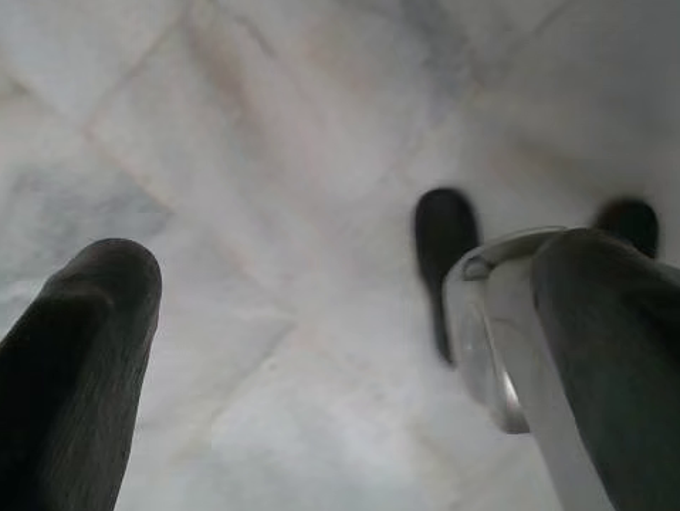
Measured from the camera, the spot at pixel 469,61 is 0.555 m away.
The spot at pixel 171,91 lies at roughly 0.558 m from the camera.
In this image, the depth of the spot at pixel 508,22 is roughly 0.550 m.
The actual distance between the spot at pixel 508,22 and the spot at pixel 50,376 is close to 0.575 m.
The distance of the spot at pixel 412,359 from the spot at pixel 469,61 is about 0.300 m.
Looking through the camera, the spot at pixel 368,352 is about 0.598 m away.
